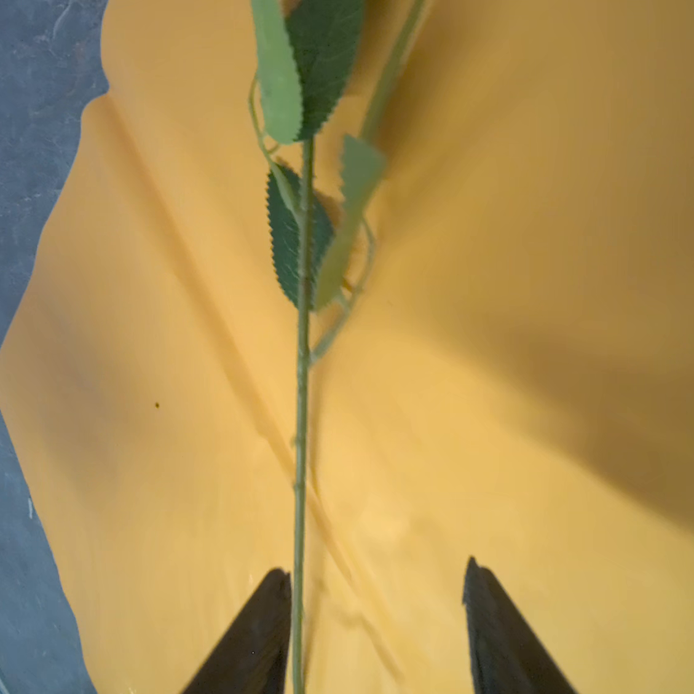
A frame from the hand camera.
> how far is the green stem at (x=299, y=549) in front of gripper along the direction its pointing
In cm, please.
5.7
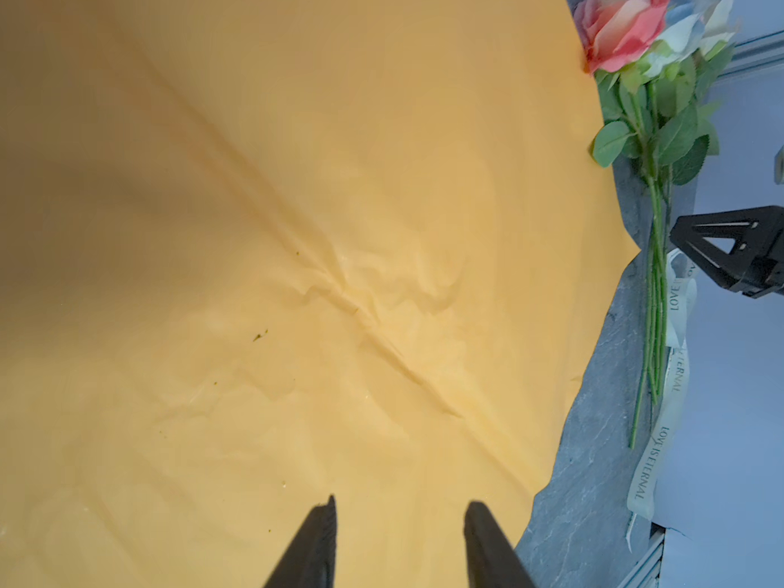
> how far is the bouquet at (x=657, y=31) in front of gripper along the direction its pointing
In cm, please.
27.6
